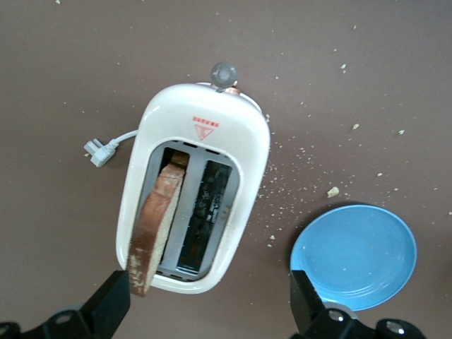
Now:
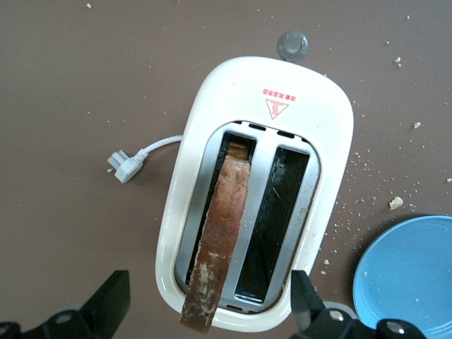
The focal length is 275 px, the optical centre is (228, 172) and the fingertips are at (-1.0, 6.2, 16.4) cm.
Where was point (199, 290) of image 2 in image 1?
[131, 271]
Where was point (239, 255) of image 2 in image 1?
[178, 239]
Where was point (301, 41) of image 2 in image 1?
[229, 71]
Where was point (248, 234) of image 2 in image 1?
[185, 224]
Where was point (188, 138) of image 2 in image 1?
[135, 152]
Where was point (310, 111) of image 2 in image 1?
[230, 135]
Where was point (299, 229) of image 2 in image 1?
[224, 223]
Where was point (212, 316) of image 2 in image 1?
[143, 287]
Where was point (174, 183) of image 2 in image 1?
[126, 185]
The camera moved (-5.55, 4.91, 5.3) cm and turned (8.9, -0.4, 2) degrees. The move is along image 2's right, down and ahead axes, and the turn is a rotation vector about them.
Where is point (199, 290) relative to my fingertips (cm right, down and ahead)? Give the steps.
In image 1: (131, 271)
Lens distortion: small
With the camera's turn undone = (131, 271) rotated by (-8.9, 0.4, -2) degrees = (131, 326)
Disparity in x = 131 − 199 = -68 px
Pixels from centre = 131 − 228 = -97 px
Depth = (focal length × move right − pixels from centre × move ahead) ÷ disparity = (275 × (-5.55) − (-97) × 5.3) ÷ (-68) = (-1526.25 − (-514.1)) ÷ (-68) = -1012.15 ÷ (-68) = 14.9 cm
Right of the camera = (x − centre x) × depth ÷ focal length = (199 − 228) × 14.9 ÷ 275 = -1.6 cm
Down from the camera = (y − centre y) × depth ÷ focal length = (290 − 172) × 14.9 ÷ 275 = 6.4 cm
From the fingertips = (right, down, depth) − fingertips = (-1.6, 6.4, 14.9) − (-1.0, 6.2, 16.4) = (-0.6, 0.2, -1.5) cm
Is that point where the fingertips would close? yes
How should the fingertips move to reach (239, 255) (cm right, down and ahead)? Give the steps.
In image 1: (178, 239)
Lens distortion: small
With the camera's turn undone = (178, 239) rotated by (-8.9, 0.4, -2) degrees = (181, 288)
Disparity in x = 181 − 239 = -58 px
Pixels from centre = 181 − 228 = -47 px
Depth = (focal length × move right − pixels from centre × move ahead) ÷ disparity = (275 × (-5.55) − (-47) × 5.3) ÷ (-58) = (-1526.25 − (-249.1)) ÷ (-58) = -1277.15 ÷ (-58) = 22.0 cm
Right of the camera = (x − centre x) × depth ÷ focal length = (239 − 228) × 22.0 ÷ 275 = 0.9 cm
Down from the camera = (y − centre y) × depth ÷ focal length = (255 − 172) × 22.0 ÷ 275 = 6.6 cm
From the fingertips = (right, down, depth) − fingertips = (0.9, 6.6, 22.0) − (-1.0, 6.2, 16.4) = (1.9, 0.4, 5.6) cm
Is that point where the fingertips would close? no
